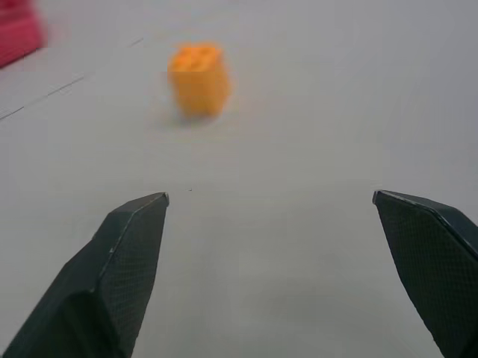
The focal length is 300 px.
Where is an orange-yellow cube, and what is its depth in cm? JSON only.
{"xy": [196, 70], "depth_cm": 18.2}
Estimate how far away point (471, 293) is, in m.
0.060
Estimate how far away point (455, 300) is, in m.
0.064
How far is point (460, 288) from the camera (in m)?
0.062
